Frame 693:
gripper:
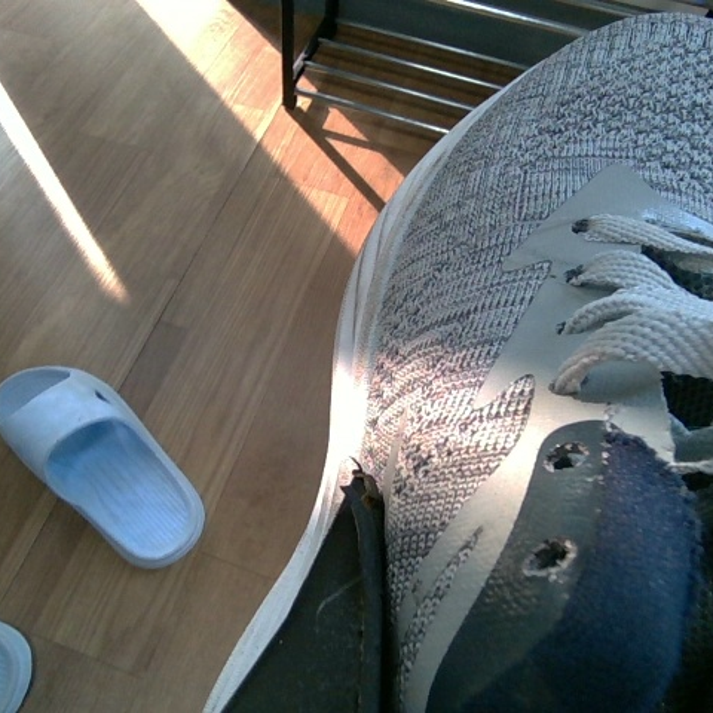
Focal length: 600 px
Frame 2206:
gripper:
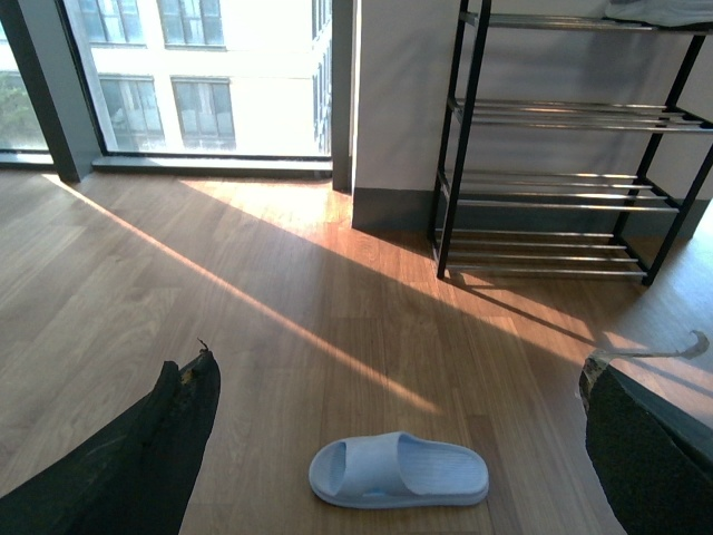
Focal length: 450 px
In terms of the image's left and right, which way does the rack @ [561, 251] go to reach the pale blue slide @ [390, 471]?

left

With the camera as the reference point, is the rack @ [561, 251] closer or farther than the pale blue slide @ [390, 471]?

farther

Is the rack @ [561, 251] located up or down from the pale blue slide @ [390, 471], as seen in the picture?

up

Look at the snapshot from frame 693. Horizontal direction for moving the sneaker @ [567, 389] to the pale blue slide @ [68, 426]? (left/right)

left

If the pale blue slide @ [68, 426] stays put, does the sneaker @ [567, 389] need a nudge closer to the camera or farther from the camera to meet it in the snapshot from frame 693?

farther

